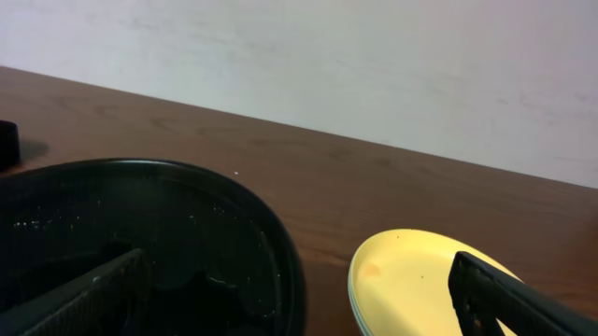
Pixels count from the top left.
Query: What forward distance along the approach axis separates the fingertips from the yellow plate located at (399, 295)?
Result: 0.143 m
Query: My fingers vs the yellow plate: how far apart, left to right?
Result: Right: 0.099 m
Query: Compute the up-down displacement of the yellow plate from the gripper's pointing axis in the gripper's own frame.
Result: Down: 0.163 m
